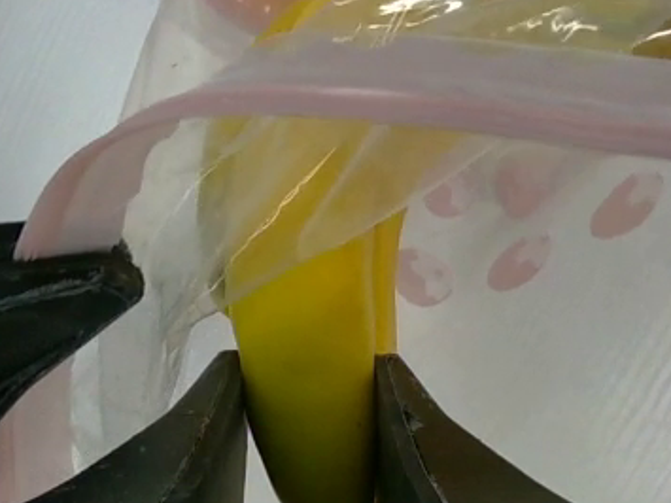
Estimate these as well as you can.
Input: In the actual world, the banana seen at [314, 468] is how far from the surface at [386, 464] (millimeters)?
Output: 26 millimeters
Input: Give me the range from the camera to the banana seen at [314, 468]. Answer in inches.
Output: 5.1 inches
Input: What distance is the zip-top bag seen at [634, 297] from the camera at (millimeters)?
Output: 276 millimeters
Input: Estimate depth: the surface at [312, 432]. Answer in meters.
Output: 0.129 meters
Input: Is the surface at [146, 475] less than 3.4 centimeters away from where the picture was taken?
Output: no
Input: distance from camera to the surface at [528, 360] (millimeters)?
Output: 288 millimeters
